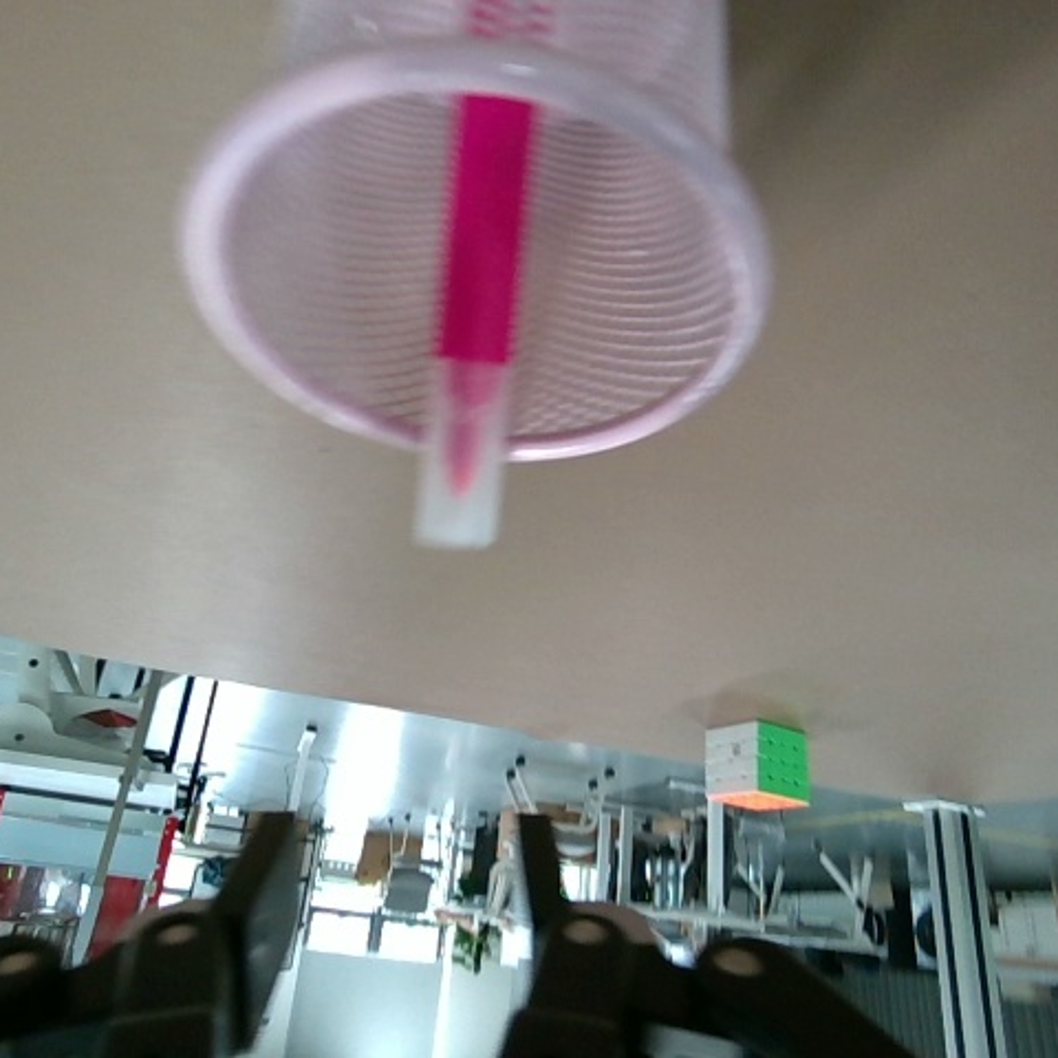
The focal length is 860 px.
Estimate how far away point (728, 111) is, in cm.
19.9
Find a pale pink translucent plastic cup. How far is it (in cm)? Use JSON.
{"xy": [629, 331], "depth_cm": 17.2}
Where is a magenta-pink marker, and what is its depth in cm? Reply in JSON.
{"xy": [474, 309], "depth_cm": 15.2}
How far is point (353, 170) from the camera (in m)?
0.154
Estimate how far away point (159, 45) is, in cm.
19.6
